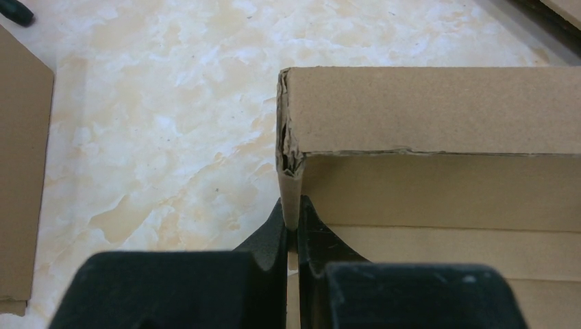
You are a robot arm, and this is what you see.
end effector to the plain brown corrugated paper box at <27, 77> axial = 10.9 cm
